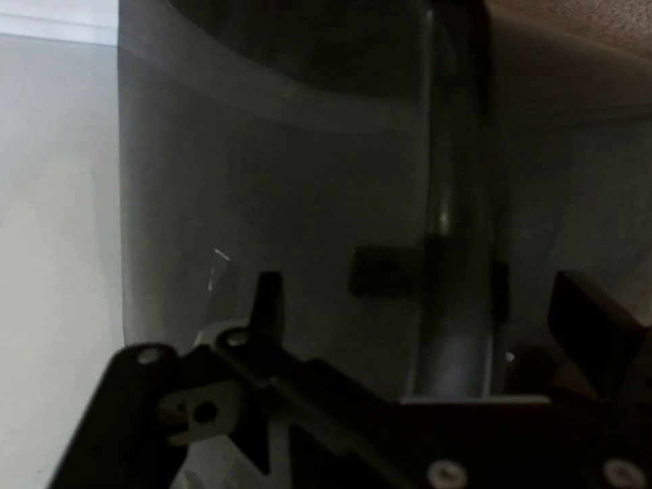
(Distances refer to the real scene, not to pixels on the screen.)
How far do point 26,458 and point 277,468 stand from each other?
1.597ft

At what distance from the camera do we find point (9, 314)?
41.5 centimetres

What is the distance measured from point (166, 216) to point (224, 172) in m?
0.074

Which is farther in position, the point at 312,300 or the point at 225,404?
the point at 312,300

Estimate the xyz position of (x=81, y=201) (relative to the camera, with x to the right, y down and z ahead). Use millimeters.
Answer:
(-208, -37, 424)

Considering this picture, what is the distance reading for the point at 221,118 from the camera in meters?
0.211

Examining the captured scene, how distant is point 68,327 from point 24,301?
0.155 feet

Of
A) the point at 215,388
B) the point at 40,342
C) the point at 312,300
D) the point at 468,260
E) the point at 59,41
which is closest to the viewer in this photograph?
the point at 215,388

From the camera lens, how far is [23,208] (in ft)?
1.303

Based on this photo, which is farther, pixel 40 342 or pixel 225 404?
pixel 40 342

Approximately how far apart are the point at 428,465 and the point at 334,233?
10.0 centimetres

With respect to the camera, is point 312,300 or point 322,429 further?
point 312,300

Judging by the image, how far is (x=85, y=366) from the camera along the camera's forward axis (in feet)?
1.567

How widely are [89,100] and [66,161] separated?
2.08 inches

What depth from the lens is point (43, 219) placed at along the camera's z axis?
410 millimetres

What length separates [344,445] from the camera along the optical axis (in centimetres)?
7.9

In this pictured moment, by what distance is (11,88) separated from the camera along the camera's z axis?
366 mm

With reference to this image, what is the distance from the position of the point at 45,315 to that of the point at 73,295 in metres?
0.027

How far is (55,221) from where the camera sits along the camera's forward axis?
1.363 ft

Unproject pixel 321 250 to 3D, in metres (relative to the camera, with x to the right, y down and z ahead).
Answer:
(-0.001, 0.002, 0.168)

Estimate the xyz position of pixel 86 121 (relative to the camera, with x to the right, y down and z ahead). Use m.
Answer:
(-0.195, -0.100, 0.406)

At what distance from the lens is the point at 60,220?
41.9 cm

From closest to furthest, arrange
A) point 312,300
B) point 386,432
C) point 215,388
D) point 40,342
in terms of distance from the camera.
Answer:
point 386,432 → point 215,388 → point 312,300 → point 40,342
